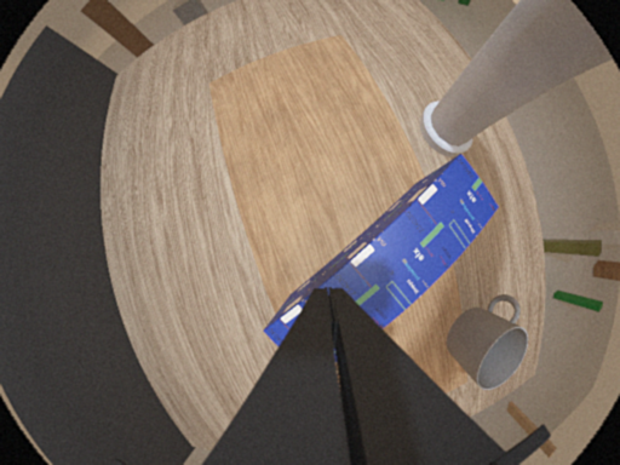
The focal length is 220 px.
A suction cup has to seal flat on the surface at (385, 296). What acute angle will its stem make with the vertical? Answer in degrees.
0°
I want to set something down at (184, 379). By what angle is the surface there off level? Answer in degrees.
0°
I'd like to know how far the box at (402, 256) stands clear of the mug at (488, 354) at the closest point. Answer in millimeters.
140 millimetres
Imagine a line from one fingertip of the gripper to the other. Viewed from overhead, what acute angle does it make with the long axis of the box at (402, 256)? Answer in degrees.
41°
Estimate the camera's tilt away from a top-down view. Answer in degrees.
6°
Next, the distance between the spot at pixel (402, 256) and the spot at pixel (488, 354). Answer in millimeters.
288 millimetres
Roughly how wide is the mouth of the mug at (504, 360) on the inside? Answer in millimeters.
91 millimetres
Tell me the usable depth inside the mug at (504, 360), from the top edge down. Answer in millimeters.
95 millimetres
